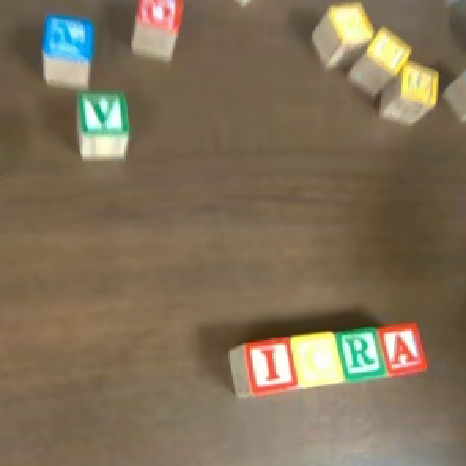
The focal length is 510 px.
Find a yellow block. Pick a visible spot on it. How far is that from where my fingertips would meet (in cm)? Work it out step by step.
Where the fingertips would meet: pixel (189, 440), depth ~ 9.5 cm
Yellow block: pixel (314, 347), depth ~ 31.2 cm
Forward = object depth - fingertip depth = 31.2 - 9.5 = 21.7 cm
Right of the fingertips ~ 7.4 cm
Down from the fingertips ~ 2.0 cm
Distance = sqrt(forward**2 + right**2 + down**2) = sqrt(21.7**2 + 7.4**2 + 2.0**2) = 23.0 cm
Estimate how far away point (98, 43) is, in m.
0.382
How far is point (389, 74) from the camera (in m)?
0.403
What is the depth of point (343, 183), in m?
0.389
